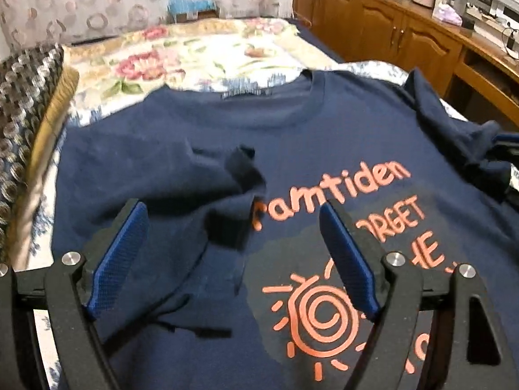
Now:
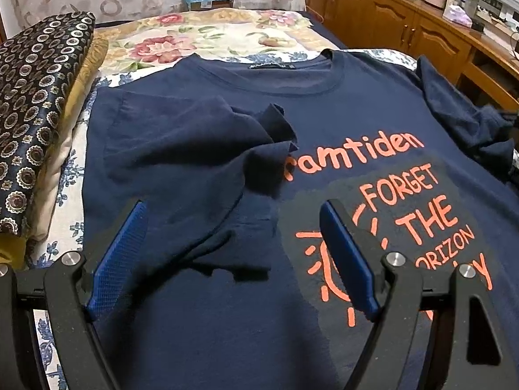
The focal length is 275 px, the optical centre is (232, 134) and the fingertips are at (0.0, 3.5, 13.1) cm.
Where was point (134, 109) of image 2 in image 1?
[102, 152]
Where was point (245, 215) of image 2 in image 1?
[207, 275]
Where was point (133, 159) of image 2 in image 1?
[96, 212]
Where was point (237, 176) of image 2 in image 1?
[198, 232]
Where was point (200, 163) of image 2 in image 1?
[165, 213]
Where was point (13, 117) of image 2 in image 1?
out of view
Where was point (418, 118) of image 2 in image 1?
[406, 142]
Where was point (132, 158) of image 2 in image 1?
[95, 212]
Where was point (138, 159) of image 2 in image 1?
[100, 213]
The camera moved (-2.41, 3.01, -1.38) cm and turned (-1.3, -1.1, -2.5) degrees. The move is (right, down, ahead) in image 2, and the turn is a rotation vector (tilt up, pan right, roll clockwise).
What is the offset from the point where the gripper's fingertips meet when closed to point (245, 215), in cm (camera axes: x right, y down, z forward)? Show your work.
Match in image 1: (207, 275)
Lens distortion: too large to triangulate
Estimated depth ≈ 17.0 cm
Right of the camera ≈ 0.9 cm
Down from the camera ≈ 5.2 cm
From the fingertips = (right, down, depth) − fingertips = (0.9, 5.2, 17.0) − (0.0, 3.5, 13.1) = (0.9, 1.7, 3.9) cm
Is that point where the fingertips would close? no
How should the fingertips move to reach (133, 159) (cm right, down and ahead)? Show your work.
Match in image 1: (96, 212)
Lens distortion: too large to triangulate
Estimated depth ≈ 19.3 cm
Right of the camera ≈ -7.3 cm
Down from the camera ≈ 1.8 cm
From the fingertips = (right, down, depth) − fingertips = (-7.3, 1.8, 19.3) − (0.0, 3.5, 13.1) = (-7.3, -1.7, 6.2) cm
Is that point where the fingertips would close? no
